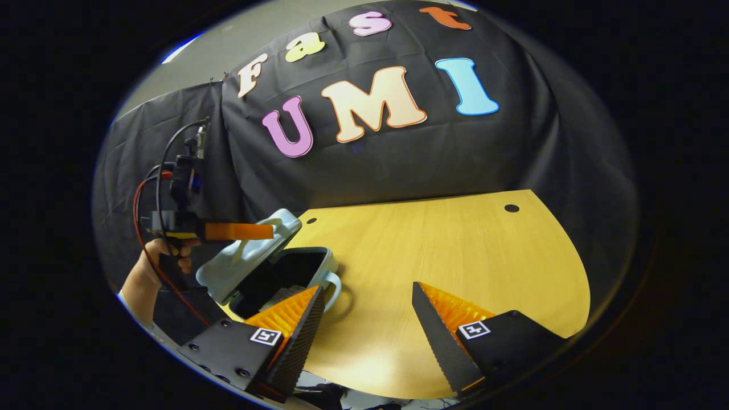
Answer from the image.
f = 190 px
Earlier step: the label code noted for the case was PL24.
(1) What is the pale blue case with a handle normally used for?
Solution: It is used for storing and carrying things.
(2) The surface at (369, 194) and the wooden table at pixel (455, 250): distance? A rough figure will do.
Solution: 491 mm.
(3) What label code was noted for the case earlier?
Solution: PL24
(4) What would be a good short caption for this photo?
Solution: Grippers at work by an open case
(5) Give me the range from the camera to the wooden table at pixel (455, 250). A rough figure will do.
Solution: 440 mm.
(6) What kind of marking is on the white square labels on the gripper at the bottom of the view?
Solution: Black-and-white square marker patterns
